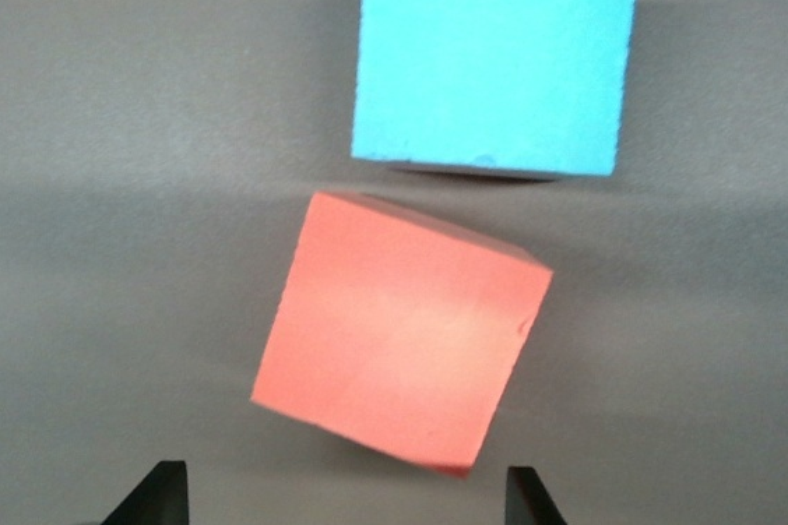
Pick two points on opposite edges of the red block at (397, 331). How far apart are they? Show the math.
True size ≈ 6.2 cm
Opposite edges: (282, 290), (511, 372)
Apparent size = sqrt((511 - 282)^2 + (372 - 290)^2) = 243 px
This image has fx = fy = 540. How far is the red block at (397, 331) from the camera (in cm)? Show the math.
Distance from the camera = focal length * true size / apparent size = 540 * 6.2 / 243 = 13.8 cm
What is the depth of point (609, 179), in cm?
18.0
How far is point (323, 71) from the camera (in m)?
0.19
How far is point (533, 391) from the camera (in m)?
0.20
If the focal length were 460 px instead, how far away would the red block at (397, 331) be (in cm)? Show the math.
Distance from the camera = focal length * true size / apparent size = 460 * 6.2 / 243 = 11.7 cm
